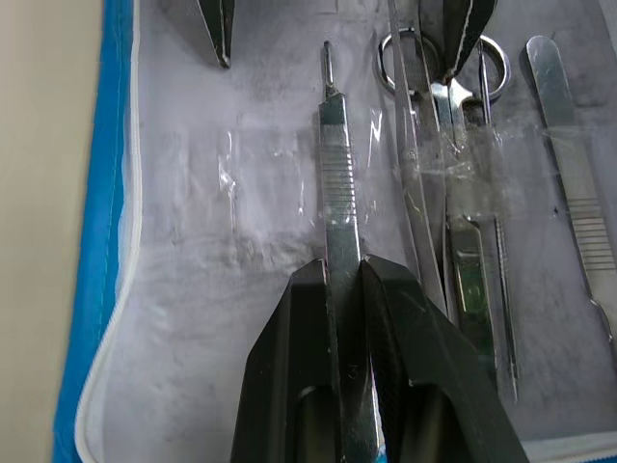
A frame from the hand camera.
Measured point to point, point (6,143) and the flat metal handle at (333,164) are 0.106 m apart.
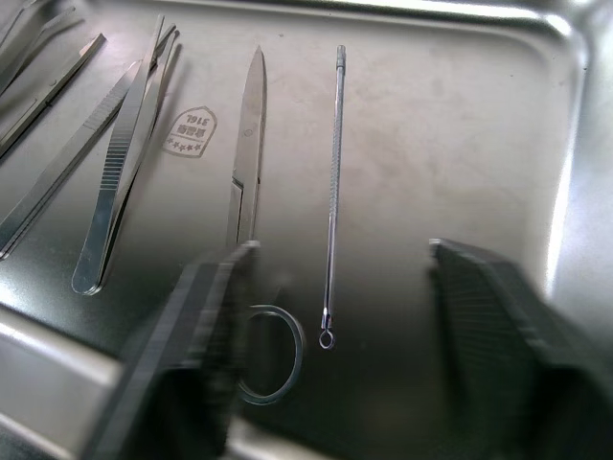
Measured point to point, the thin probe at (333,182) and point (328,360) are 0.054 m apart.
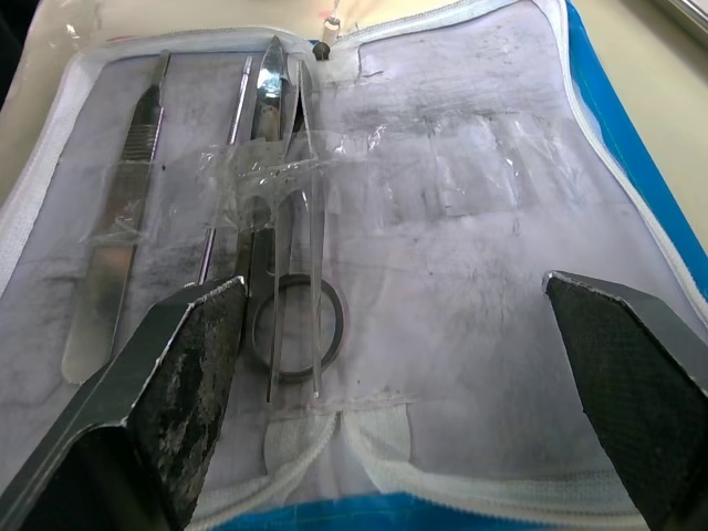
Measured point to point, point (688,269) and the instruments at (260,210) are 0.104 m apart.
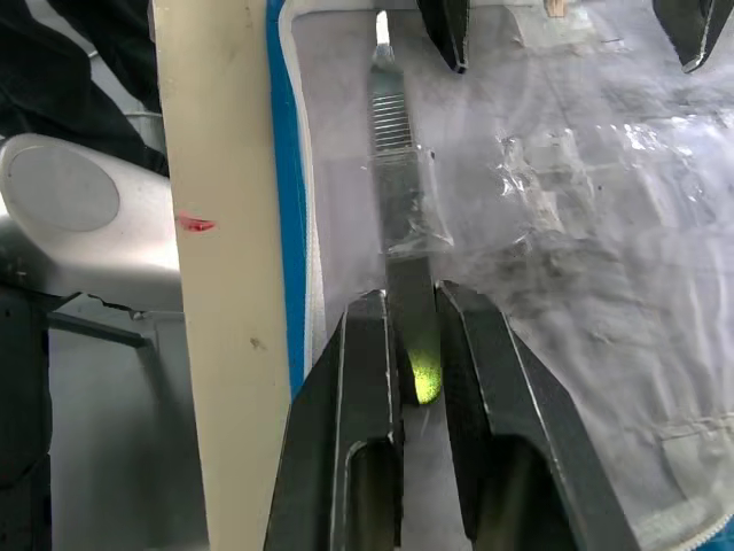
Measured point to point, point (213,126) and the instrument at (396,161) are 0.048 m apart.
